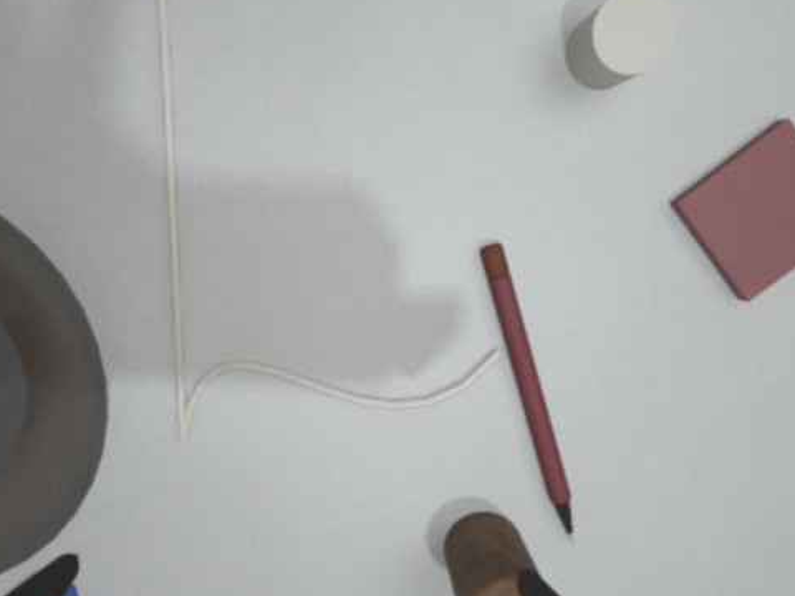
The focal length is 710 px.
Relative to the TCP, is the cylinder near [491, 586] off to the right? True or false?
True.
Tell me if the tile near [764, 211] is further right than the fingers. True or false?
True.
Is the cylinder near [621, 38] located on the left relative to the gripper in this image? True or false?
False.
Teleop check — nudging the hand 7.6 inches forward, would it still be short of the tile near [764, 211]? True or false?
False.
Move the jaws to point at the pen: how far each way in inches? No need to be exact. Say it as you would aloud.
Right: three inches / up: one inch.
What move in the gripper's own frame would carry the fingertips to pixel [580, 307] in inches? No need to be exact. Say it as you would aloud.
Right: four inches / up: two inches / forward: five inches.
At what distance from the camera does the cylinder near [621, 38] appear in inches? No need to be exact. Say it as you would aloud.
Nine inches.
